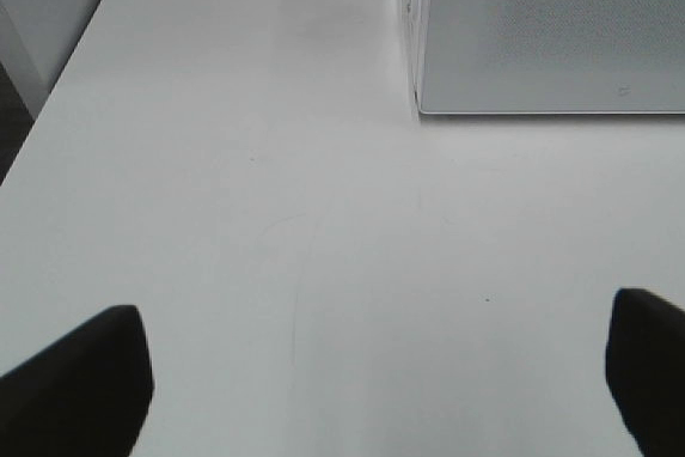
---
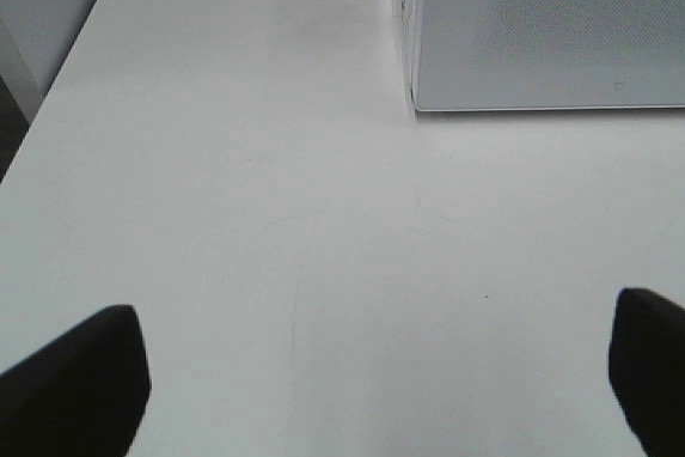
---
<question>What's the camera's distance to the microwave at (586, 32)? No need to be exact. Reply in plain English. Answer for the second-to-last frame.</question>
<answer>Maybe 47 centimetres.</answer>
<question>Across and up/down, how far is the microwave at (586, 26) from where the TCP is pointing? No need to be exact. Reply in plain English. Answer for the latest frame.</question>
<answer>I'd say 17 centimetres right and 4 centimetres up.</answer>
